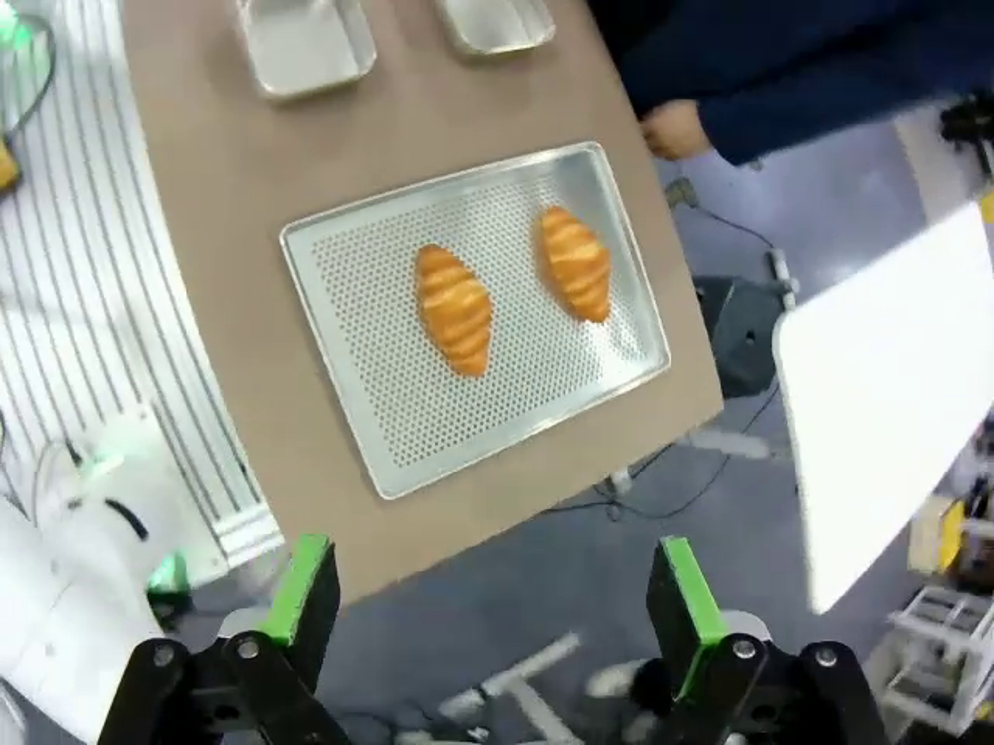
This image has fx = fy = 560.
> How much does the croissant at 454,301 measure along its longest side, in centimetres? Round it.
Around 13 cm.
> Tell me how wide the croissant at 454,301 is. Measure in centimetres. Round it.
Around 7 cm.
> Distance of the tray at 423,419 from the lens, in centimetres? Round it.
Around 60 cm.
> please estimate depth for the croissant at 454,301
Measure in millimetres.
Around 560 mm.
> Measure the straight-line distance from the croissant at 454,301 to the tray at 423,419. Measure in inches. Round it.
Around 5 in.
